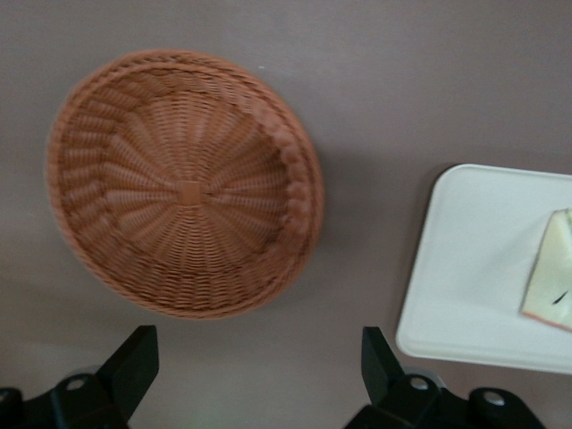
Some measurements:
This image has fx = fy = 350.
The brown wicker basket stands 6cm high.
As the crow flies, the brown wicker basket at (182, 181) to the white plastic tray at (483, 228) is 36cm.
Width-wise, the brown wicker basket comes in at 29cm.
